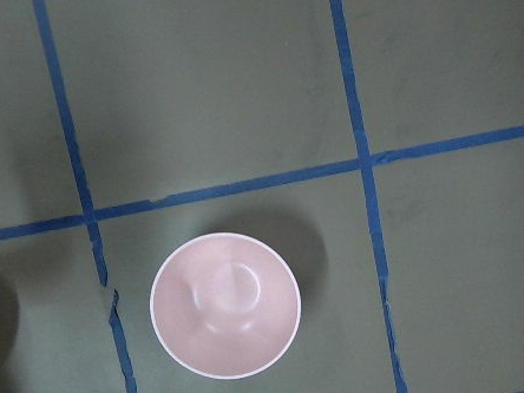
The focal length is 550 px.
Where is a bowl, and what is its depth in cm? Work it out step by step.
Pixel: (224, 294)
Endpoints: (150, 305), (300, 305)
Size in the image = 300 − 150 = 150 px
Physical size ≈ 11.9 cm
Depth = focal length × physical size / size in the image = 550 × 11.9 / 150 = 43.6 cm
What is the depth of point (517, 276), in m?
0.48
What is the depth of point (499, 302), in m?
0.49
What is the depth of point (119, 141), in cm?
46.4
